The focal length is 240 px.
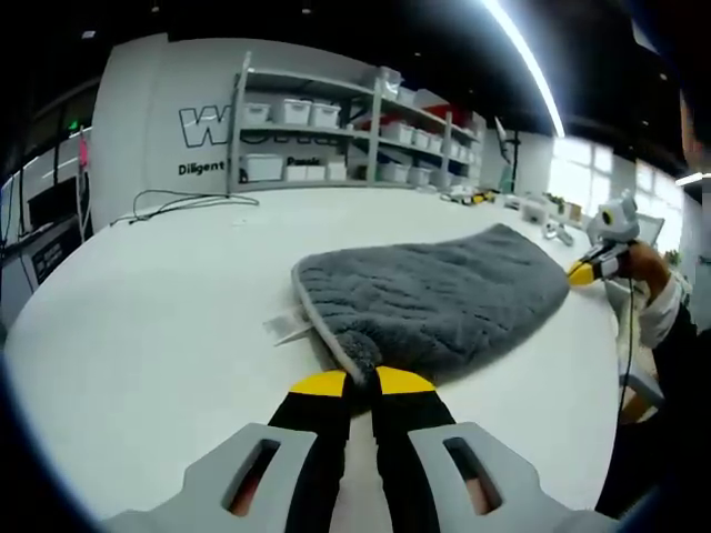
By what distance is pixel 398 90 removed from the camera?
2446 mm

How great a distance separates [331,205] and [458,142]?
181.28 inches

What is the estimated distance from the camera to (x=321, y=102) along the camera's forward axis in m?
2.46

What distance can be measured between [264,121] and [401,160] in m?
2.48

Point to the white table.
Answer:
(144, 300)

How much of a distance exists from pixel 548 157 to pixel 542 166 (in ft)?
0.97

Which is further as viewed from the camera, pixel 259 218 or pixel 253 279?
pixel 259 218

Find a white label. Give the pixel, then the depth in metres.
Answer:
[287, 325], 0.166 metres

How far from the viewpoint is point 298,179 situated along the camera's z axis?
2.38m

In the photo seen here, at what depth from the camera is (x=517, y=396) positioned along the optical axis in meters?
0.11

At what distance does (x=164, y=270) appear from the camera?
0.22 meters

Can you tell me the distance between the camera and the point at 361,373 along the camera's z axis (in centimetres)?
10.5

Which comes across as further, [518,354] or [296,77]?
[296,77]

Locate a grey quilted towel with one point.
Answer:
(439, 291)

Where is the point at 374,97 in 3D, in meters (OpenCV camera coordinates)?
(0.176, -1.944, 2.211)

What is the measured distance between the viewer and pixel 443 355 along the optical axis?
0.13 meters

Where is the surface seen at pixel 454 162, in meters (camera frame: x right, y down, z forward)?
(1.909, -2.066, 4.132)

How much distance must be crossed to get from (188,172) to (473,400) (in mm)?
2795

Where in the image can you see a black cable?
(178, 202)

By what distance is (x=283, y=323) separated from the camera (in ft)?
0.55

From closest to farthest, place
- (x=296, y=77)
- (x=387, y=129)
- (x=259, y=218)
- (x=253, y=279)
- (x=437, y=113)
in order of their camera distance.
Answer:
(x=253, y=279)
(x=259, y=218)
(x=296, y=77)
(x=387, y=129)
(x=437, y=113)
